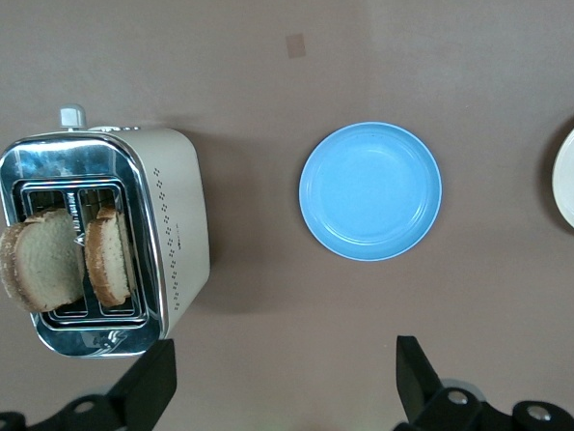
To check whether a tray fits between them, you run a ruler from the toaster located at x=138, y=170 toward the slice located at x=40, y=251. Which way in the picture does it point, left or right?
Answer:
left
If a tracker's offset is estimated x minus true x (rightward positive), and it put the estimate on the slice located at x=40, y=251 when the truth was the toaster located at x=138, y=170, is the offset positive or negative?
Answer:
negative
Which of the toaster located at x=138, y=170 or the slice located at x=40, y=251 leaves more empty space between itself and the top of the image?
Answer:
the slice
